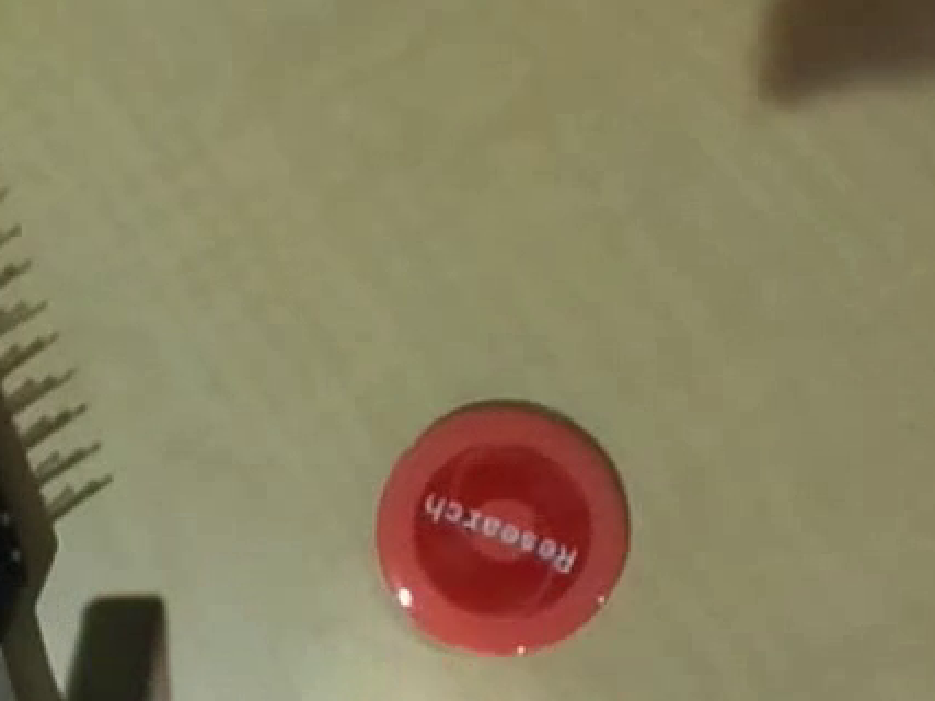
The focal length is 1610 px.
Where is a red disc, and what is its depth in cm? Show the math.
Location: (502, 502)
Edges: (413, 618), (591, 440)
Apparent span = √((591 − 413)² + (618 − 440)²) = 252 px
Actual span ≈ 5.6 cm
Depth = focal length × actual span ÷ apparent span = 1610 × 5.6 ÷ 252 = 35.8 cm
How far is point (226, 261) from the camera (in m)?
0.366
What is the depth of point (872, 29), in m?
0.347
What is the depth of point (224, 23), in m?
0.362
